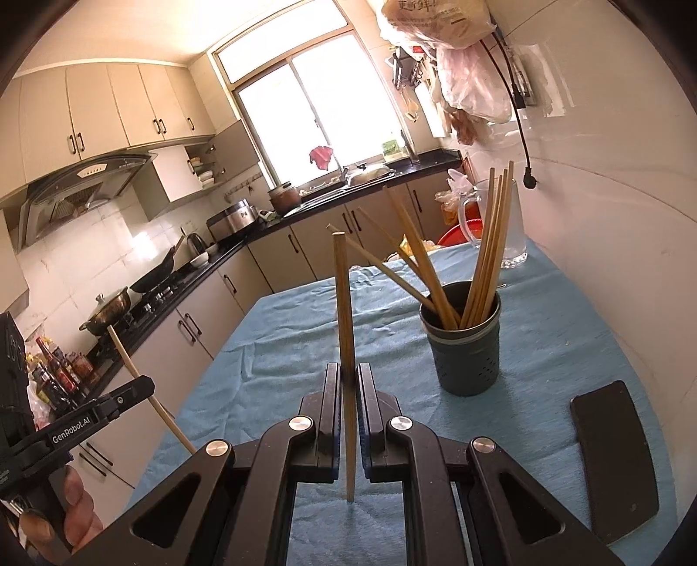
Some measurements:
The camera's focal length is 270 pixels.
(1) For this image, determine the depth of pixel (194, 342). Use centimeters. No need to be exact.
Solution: About 113 centimeters
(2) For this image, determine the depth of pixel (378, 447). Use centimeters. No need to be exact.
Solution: About 7 centimeters
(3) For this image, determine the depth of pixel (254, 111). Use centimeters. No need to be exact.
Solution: About 171 centimeters
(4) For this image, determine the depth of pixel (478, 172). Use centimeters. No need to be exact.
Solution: About 97 centimeters
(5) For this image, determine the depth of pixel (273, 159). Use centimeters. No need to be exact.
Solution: About 193 centimeters
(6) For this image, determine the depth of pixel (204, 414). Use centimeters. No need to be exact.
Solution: About 38 centimeters
